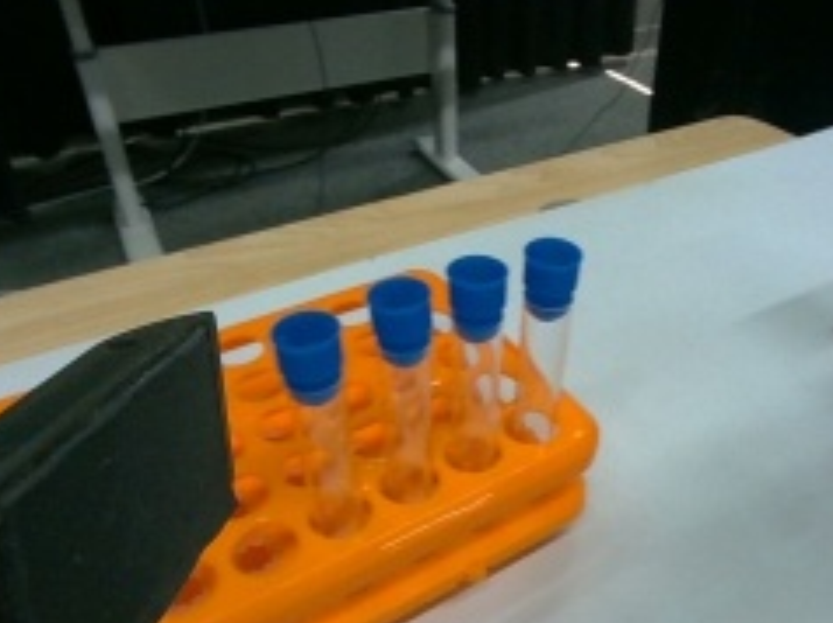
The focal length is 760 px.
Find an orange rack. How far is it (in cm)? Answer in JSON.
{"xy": [292, 593], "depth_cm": 20.2}
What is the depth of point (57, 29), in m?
1.82
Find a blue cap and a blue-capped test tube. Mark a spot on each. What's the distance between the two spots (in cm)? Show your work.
Blue cap: pixel (477, 271), depth ≈ 20.0 cm
Blue-capped test tube: pixel (400, 306), depth ≈ 19.0 cm
Offset across the image ≈ 2.1 cm
Depth offset = 20.0 - 19.0 = 1.0 cm
Straight-line distance = √(offset across the image² + depth offset²) = √(2.1² + 1.0²) = 2.3 cm
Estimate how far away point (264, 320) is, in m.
0.29
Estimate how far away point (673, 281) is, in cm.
41.4
